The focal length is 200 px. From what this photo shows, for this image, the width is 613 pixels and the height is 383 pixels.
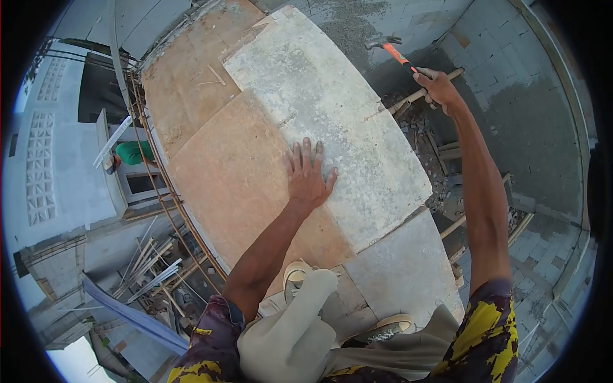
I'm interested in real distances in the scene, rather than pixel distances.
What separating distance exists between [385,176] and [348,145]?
4.94 inches

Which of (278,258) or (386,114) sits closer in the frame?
(278,258)

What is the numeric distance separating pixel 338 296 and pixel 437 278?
0.34 metres

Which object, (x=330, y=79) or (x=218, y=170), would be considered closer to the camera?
(x=330, y=79)

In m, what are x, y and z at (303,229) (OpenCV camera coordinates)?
(-0.002, 0.096, 0.520)

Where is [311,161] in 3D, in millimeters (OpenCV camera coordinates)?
(17, -77, 470)

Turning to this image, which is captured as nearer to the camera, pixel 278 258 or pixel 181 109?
pixel 278 258

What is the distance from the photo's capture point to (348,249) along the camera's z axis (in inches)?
20.10

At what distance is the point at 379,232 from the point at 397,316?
1.049 ft

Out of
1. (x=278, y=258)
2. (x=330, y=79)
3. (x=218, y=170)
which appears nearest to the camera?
(x=278, y=258)

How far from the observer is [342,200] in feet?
1.64

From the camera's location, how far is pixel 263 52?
0.45 m

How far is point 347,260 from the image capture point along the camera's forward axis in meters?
0.52

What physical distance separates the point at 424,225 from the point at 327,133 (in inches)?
14.59

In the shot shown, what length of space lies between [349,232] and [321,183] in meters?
0.16

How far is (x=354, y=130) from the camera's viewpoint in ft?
1.54

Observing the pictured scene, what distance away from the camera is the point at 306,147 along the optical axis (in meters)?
0.47

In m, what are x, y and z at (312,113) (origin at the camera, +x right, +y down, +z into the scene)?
(0.021, -0.206, 0.475)

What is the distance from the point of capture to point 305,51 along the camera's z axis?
1.453 ft

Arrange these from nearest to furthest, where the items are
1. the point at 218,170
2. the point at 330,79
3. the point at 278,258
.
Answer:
the point at 278,258, the point at 330,79, the point at 218,170

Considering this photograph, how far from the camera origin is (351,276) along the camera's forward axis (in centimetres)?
52.3

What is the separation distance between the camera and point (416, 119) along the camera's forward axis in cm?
406.3

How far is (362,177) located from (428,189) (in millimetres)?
203
